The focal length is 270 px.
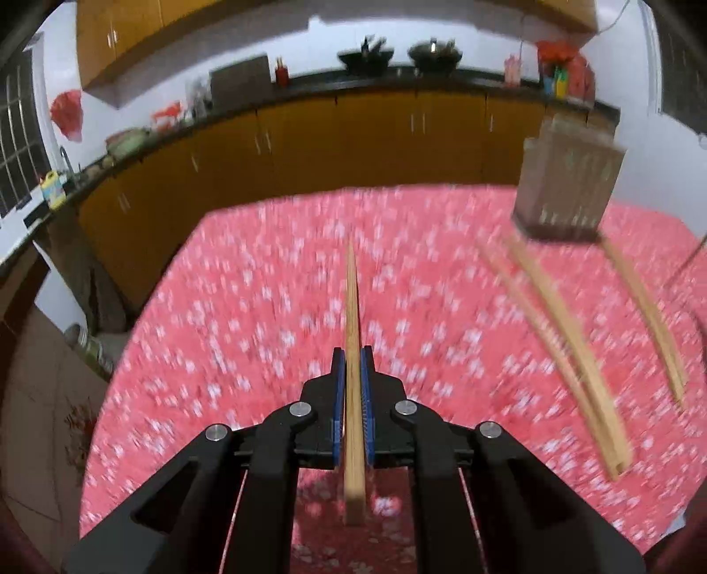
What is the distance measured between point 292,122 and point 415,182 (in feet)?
2.346

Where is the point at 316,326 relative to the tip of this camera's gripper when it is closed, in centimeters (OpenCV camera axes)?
(-2.9, -0.3, 8.5)

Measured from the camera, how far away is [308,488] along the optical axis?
12.6cm

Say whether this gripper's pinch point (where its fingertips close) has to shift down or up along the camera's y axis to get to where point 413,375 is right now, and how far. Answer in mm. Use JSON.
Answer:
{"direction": "down", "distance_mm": 26}

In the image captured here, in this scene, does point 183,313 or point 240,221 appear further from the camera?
point 240,221

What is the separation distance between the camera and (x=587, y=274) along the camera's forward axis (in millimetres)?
220

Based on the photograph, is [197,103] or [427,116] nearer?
[427,116]

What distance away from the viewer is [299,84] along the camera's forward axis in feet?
4.489

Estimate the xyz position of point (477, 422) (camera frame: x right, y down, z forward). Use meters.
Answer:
(0.079, 0.086, 0.145)

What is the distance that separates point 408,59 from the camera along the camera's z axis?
49.39 inches

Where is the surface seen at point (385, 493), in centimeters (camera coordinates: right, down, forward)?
(1.8, 11.7, 12.1)

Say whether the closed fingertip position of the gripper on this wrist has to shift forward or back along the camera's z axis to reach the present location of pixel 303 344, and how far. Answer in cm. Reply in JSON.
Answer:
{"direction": "forward", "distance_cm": 7.4}

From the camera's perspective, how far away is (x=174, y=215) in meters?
1.373

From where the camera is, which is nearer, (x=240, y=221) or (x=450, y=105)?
(x=240, y=221)

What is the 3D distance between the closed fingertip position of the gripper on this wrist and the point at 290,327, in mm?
101

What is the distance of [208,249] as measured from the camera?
1.051 ft

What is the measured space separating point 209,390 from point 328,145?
50.61 inches

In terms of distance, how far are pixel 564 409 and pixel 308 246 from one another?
0.943 ft

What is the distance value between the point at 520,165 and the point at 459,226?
1.457 meters

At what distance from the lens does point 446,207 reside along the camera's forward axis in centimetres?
32.9

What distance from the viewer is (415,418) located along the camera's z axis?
2.76 inches

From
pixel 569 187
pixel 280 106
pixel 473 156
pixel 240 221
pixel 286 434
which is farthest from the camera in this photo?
pixel 473 156

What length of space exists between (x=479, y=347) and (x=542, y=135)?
8.63 inches

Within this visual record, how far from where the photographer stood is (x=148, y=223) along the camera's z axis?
1215mm

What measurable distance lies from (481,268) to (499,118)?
1.377 m

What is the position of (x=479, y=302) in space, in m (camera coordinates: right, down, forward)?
(0.108, 0.013, 0.215)

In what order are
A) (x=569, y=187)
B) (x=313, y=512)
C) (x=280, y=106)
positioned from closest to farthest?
1. (x=313, y=512)
2. (x=569, y=187)
3. (x=280, y=106)
